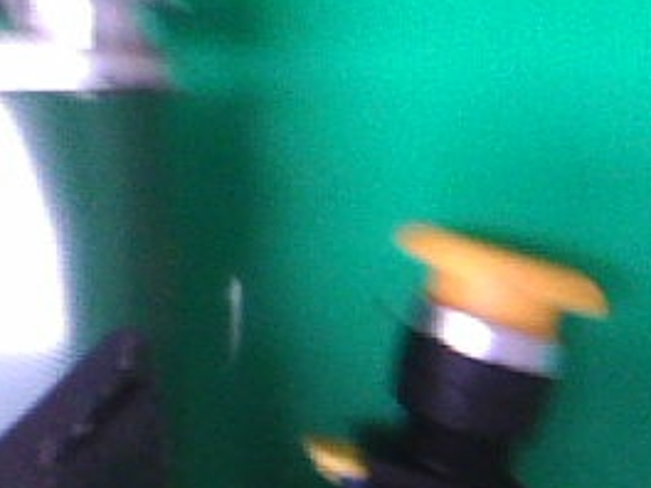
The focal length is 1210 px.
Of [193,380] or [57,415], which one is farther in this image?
[193,380]

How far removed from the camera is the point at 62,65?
6.78 inches

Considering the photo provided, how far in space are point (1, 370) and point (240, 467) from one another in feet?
0.256

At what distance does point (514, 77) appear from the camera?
243 mm

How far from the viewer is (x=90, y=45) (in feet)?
0.565

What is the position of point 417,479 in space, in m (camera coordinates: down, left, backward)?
(0.040, -0.016, -0.214)

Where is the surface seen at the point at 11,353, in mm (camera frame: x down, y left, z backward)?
(14, 42, -173)

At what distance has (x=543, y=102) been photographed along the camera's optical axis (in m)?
0.243

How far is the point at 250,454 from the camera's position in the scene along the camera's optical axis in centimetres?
24.1

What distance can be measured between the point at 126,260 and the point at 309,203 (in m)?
0.072

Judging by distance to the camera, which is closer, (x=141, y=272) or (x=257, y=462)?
(x=141, y=272)

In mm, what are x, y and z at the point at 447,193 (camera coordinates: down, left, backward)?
(-10, -24, -243)

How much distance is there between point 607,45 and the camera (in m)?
0.244

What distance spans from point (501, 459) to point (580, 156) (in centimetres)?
6.5

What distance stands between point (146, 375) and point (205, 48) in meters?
0.142

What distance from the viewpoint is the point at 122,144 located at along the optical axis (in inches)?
6.82

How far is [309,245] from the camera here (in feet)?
0.791

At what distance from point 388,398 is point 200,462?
0.122 feet

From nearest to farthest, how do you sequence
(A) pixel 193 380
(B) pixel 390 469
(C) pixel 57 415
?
1. (C) pixel 57 415
2. (B) pixel 390 469
3. (A) pixel 193 380

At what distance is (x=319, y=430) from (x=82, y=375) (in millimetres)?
140

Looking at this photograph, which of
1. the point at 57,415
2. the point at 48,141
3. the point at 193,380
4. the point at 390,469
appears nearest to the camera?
the point at 57,415

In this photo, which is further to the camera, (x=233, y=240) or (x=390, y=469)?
(x=233, y=240)

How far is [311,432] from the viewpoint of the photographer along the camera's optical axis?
242 mm
